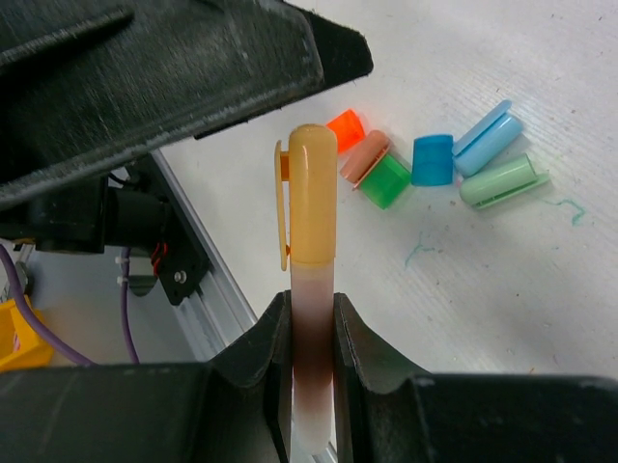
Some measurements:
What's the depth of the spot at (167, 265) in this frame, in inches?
Approximately 16.2in.
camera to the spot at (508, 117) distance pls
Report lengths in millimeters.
Approximately 206mm.
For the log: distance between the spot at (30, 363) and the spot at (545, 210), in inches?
Approximately 27.4in.
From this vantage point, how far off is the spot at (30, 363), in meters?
Approximately 0.567m.
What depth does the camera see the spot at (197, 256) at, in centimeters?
Approximately 38.3cm.
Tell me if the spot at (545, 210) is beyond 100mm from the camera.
Yes.
